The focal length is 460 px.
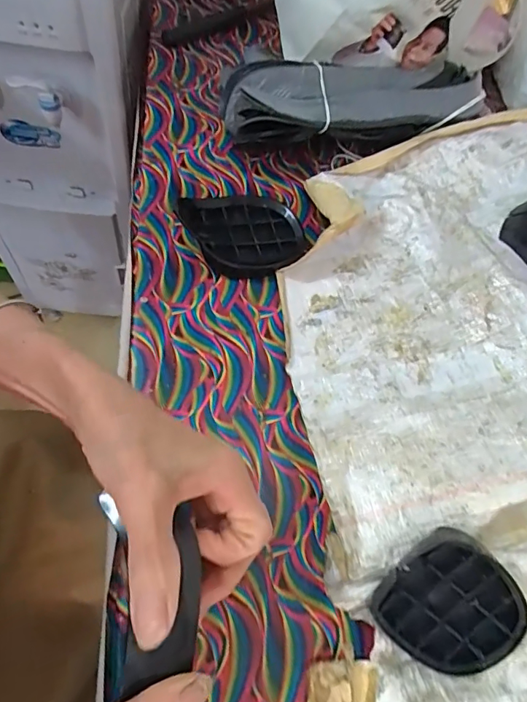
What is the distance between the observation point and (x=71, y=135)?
667 mm

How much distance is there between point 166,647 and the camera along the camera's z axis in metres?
0.233

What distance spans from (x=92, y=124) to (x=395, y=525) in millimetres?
653

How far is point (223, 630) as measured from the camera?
1.063 feet

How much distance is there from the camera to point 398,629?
32.0cm

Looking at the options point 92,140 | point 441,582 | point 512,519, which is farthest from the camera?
point 92,140

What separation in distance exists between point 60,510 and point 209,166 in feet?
1.243

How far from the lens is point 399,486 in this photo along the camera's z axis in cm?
33.9

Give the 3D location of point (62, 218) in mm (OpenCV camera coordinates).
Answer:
(-348, -232, 784)

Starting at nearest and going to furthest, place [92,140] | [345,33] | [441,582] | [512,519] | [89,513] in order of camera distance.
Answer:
[441,582] < [512,519] < [89,513] < [345,33] < [92,140]

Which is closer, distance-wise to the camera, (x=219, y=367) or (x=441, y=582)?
(x=441, y=582)

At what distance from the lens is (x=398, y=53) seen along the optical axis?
0.534 metres

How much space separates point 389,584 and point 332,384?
15.7 cm

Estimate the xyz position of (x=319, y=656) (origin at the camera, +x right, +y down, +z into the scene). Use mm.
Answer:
(39, 210, 326)

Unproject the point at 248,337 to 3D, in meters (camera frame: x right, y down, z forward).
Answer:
(-0.014, -0.013, 0.422)

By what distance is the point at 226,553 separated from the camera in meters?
0.248

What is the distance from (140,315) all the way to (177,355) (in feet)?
0.162

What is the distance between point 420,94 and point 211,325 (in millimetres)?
362

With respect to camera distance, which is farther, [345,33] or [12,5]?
[345,33]

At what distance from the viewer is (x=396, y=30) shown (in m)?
0.512

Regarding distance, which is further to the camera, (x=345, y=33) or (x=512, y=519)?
(x=345, y=33)

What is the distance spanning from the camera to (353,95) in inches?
18.95

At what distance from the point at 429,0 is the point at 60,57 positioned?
1.421ft
